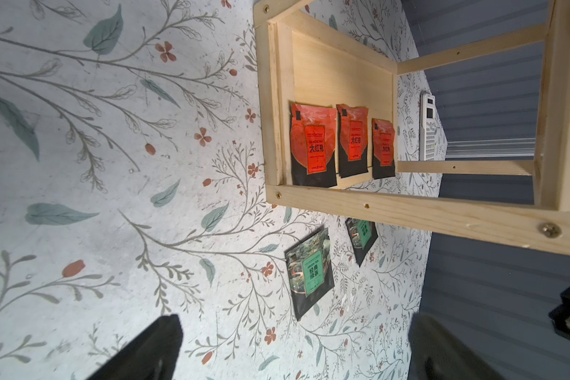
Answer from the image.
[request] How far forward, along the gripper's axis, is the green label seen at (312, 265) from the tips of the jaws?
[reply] 7.0 in
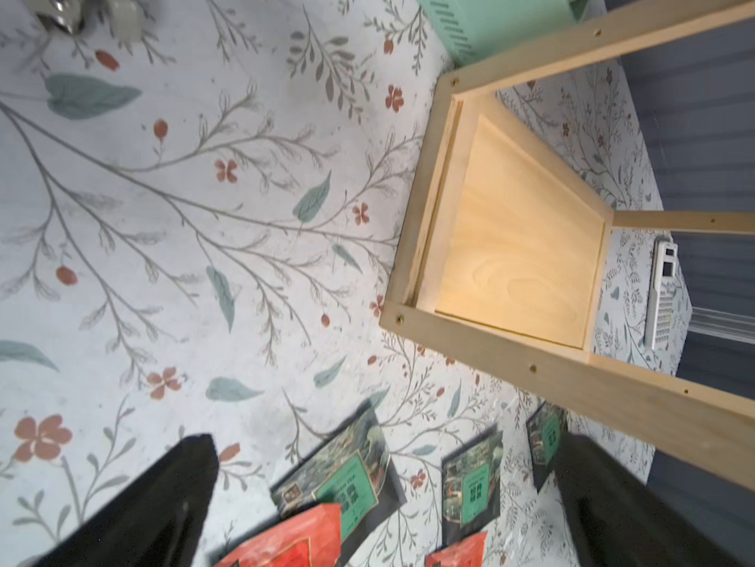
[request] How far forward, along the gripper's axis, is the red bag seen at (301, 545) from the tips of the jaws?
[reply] 2.4 in
